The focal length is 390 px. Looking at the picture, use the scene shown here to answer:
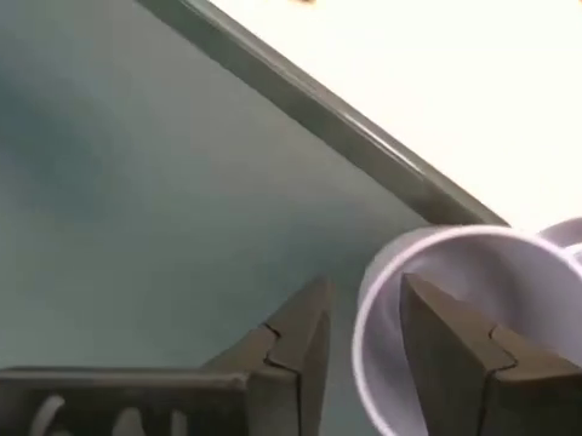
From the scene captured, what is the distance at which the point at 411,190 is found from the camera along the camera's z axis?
213 mm

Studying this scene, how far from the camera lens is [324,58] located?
0.738ft

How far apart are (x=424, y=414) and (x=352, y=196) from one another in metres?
0.146

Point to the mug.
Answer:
(532, 288)

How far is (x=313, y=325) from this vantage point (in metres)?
0.073

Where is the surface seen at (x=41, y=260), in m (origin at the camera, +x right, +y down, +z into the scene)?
(-0.150, 0.026, 0.251)

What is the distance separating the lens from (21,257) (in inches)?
9.96

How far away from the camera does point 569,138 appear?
0.203 m

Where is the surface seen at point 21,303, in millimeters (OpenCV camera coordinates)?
(-162, 52, 251)

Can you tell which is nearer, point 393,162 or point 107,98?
point 393,162

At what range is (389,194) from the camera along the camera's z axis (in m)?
0.215

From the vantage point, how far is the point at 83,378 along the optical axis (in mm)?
37

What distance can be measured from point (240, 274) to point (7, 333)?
149 mm

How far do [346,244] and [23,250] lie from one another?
0.644 ft

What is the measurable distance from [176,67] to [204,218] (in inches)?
3.60

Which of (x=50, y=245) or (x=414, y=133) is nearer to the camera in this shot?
(x=414, y=133)

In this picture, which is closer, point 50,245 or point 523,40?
point 523,40

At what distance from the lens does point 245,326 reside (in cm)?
22.7
